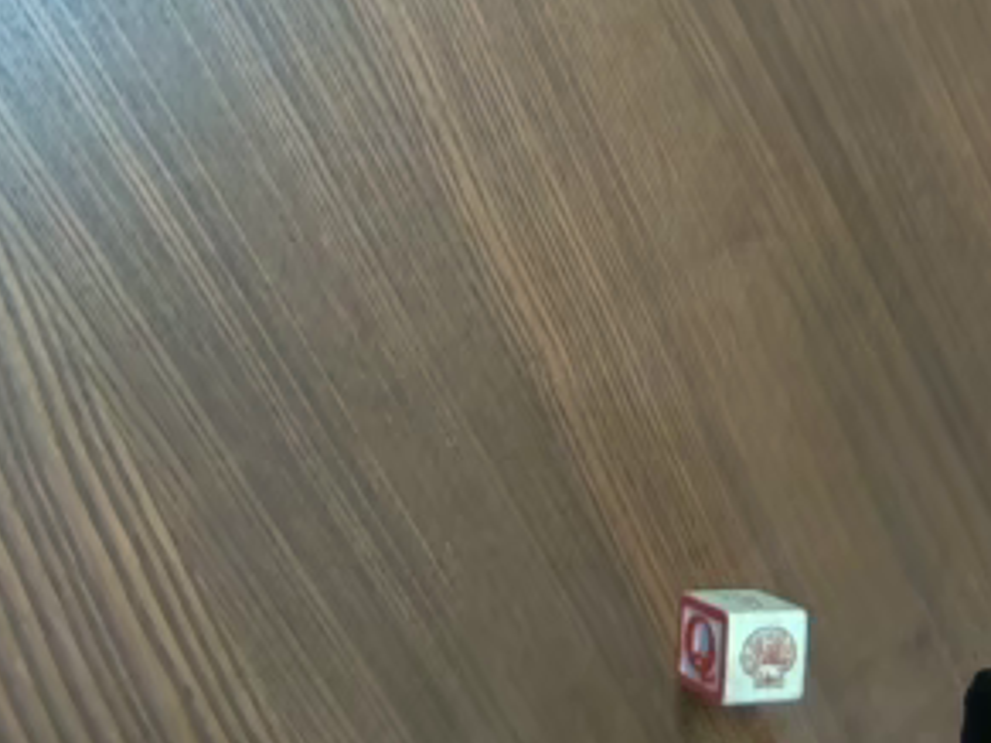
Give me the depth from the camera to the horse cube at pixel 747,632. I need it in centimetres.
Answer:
35.1 centimetres.
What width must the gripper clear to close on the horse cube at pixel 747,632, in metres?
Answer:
0.039 metres.
